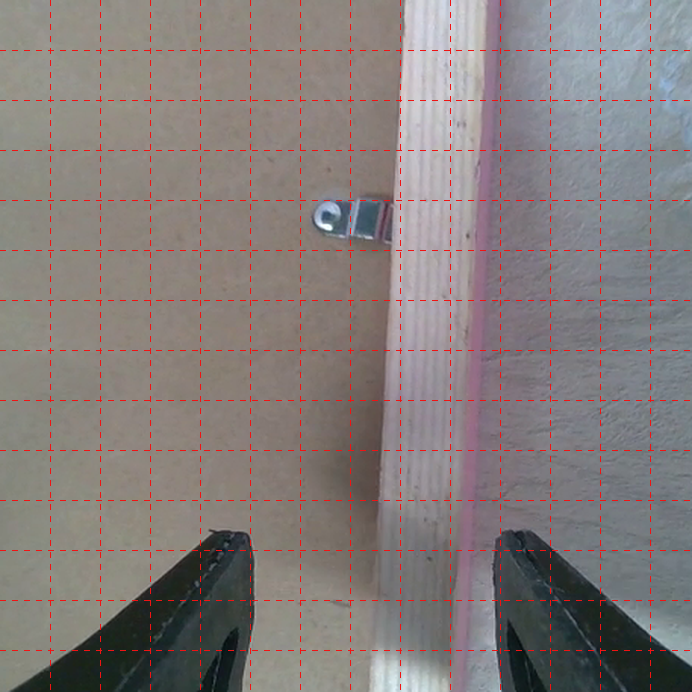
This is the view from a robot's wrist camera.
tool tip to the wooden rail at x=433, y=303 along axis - 3.1 cm.
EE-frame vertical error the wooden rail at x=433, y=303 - 3.4 cm up.
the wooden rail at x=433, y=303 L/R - Right.
